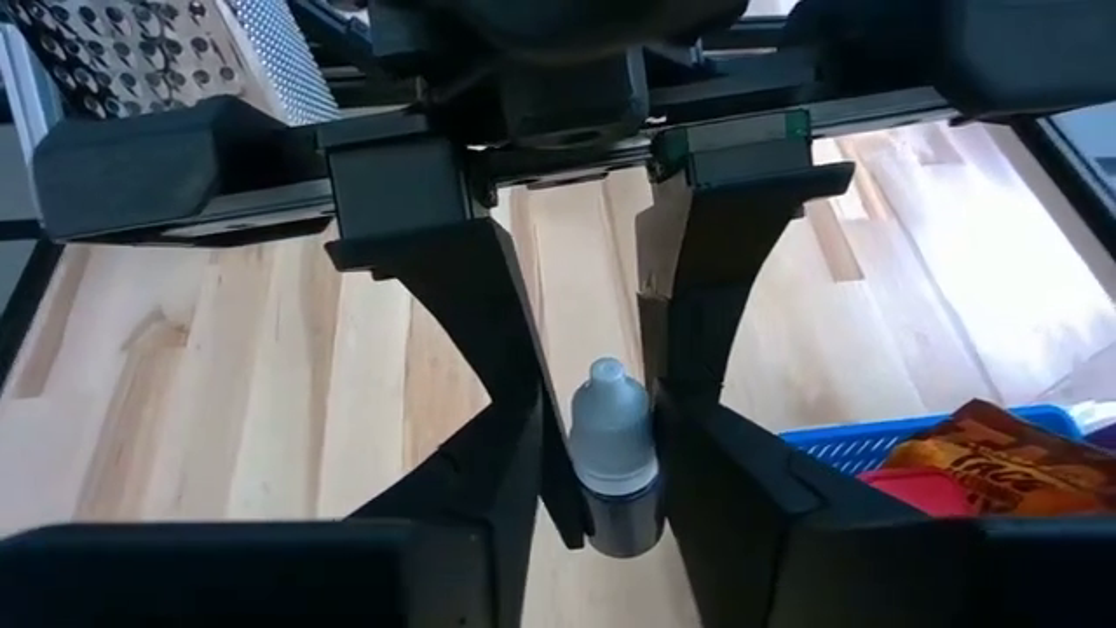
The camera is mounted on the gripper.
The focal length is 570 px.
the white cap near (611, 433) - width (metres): 0.015
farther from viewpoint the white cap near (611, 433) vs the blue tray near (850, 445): blue tray
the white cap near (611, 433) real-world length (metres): 0.026
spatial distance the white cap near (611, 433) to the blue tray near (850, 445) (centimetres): 20.9
